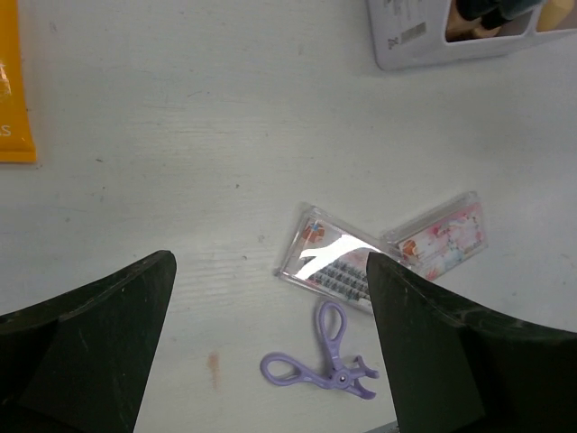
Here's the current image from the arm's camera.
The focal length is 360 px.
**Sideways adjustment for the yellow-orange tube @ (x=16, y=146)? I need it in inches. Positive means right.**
-5.8

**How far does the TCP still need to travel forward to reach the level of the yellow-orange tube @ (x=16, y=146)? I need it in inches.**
3.0

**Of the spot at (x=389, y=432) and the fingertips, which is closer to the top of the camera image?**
the fingertips

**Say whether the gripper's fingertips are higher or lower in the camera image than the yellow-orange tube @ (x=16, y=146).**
lower

